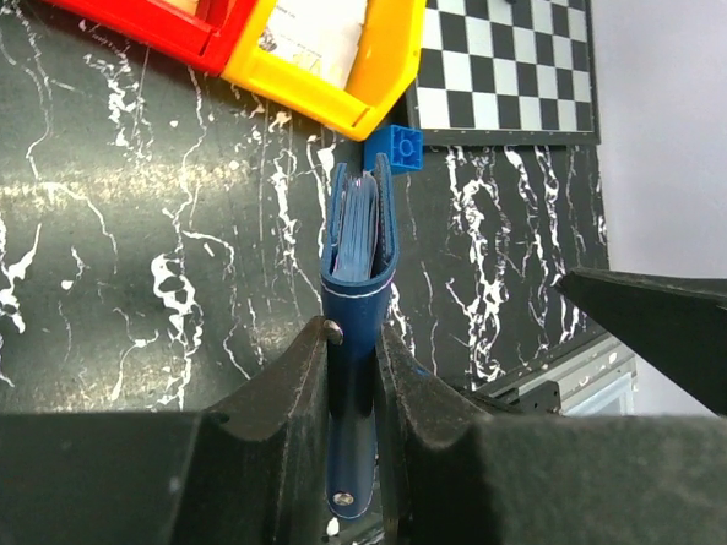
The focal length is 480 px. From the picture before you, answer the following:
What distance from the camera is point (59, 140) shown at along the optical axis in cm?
28.6

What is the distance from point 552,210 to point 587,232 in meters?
0.08

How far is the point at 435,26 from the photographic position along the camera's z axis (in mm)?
436

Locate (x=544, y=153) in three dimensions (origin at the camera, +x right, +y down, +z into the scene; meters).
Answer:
(0.215, -0.141, 0.570)

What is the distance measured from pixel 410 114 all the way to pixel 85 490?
16.63 inches

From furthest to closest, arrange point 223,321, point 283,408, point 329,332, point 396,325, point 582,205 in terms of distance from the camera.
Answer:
point 582,205, point 396,325, point 223,321, point 329,332, point 283,408

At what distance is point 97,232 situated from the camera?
299 millimetres

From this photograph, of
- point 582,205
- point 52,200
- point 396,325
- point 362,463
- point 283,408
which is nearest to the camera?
point 283,408

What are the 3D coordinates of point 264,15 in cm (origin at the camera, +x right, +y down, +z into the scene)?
(-6.1, -15.7, 29.1)

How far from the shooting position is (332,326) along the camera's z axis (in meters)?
0.11

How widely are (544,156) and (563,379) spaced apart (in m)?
0.28

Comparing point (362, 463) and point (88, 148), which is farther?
point (88, 148)

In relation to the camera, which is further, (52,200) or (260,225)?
(260,225)

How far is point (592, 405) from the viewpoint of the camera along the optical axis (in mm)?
647

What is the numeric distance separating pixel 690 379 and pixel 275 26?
0.34 metres

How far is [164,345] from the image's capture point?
0.32 metres

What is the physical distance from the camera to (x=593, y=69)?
591 mm

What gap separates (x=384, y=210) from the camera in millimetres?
129

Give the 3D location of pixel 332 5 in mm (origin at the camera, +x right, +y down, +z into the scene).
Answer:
(-24, -210, 376)

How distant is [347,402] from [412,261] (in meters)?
0.33

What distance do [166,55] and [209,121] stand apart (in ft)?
0.16

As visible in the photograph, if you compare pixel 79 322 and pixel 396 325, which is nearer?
pixel 79 322

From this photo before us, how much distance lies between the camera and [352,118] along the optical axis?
1.197ft
